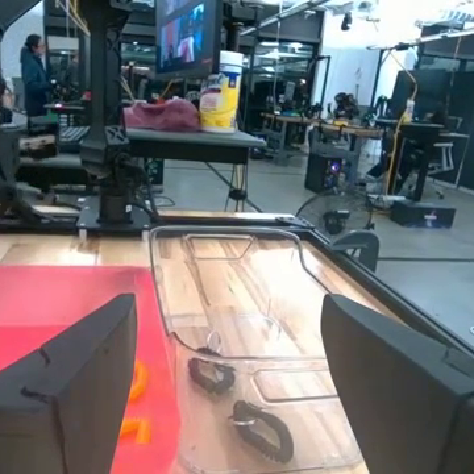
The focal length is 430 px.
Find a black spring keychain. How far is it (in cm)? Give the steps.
Pixel: (246, 415)
Endpoints: (233, 409), (292, 451)
Size in pixels = √((292 − 233)² + (451 − 409)²) = 72 px
Physical size ≈ 5.7 cm
Depth = focal length × physical size ÷ size in pixels = 430 × 5.7 ÷ 72 = 34.0 cm
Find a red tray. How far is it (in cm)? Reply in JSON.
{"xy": [7, 307], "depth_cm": 44.3}
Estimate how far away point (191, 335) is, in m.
0.47
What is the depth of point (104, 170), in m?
0.69
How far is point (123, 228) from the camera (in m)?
0.74
